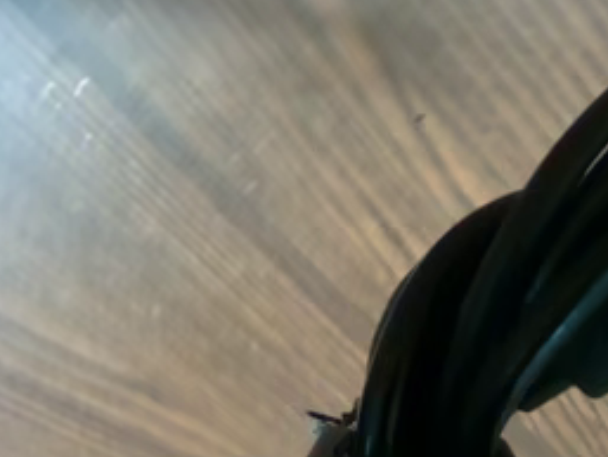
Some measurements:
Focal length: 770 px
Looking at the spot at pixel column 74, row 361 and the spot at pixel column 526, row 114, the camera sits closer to the spot at pixel column 526, row 114.
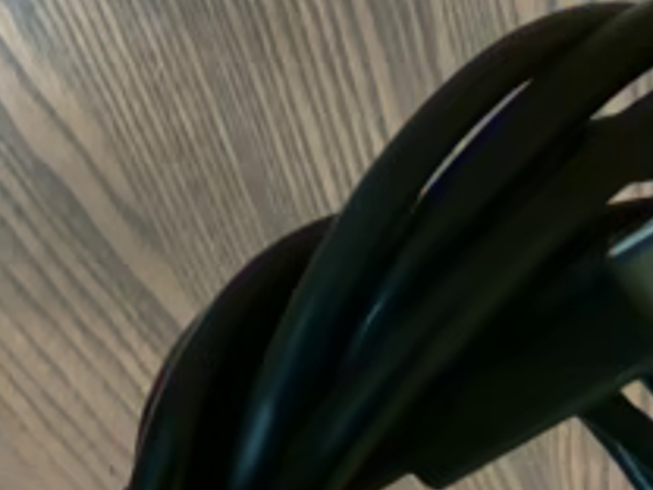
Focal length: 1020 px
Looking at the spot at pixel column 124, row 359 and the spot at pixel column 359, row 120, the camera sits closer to the spot at pixel column 359, row 120.
